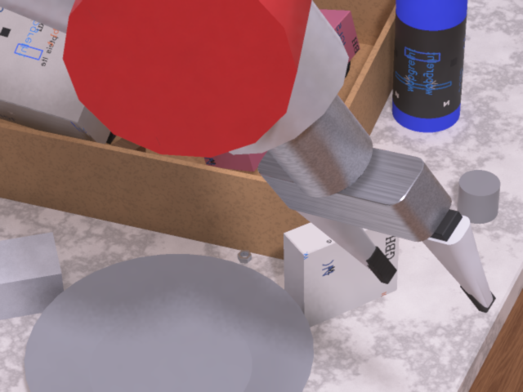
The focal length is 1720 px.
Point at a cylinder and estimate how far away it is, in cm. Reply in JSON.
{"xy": [479, 196], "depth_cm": 135.0}
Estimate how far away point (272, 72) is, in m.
0.754
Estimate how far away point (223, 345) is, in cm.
126.3
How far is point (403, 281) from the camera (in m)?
1.319
